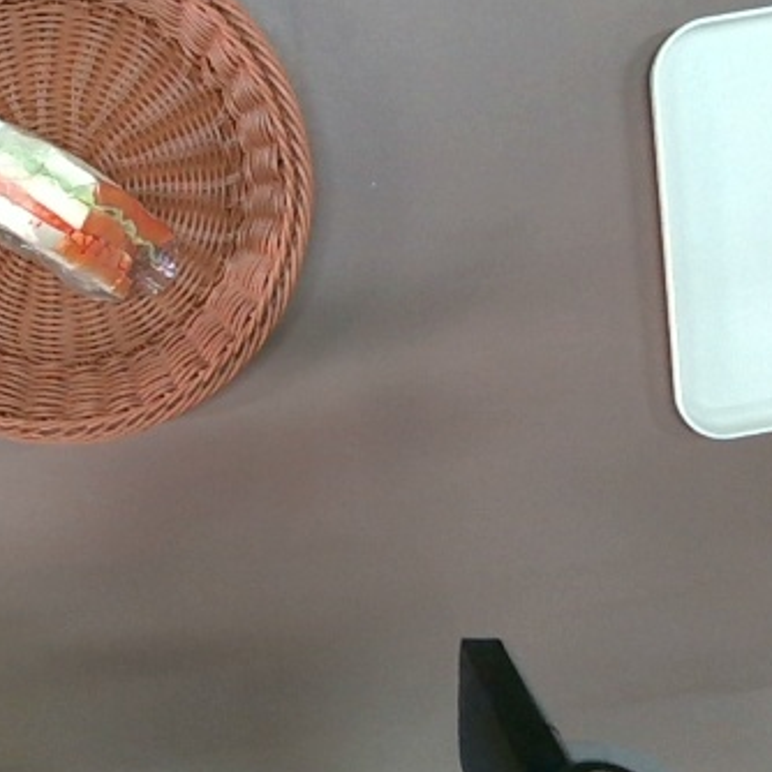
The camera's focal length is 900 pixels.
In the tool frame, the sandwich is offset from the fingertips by 95 millimeters to the left, 71 millimeters up and 295 millimeters forward.
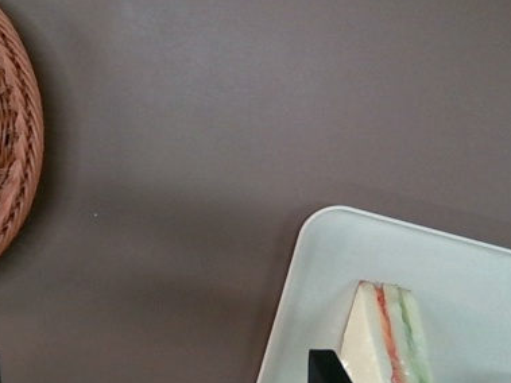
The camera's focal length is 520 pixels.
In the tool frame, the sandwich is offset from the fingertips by 171 millimeters to the right, 132 millimeters down and 230 millimeters forward.
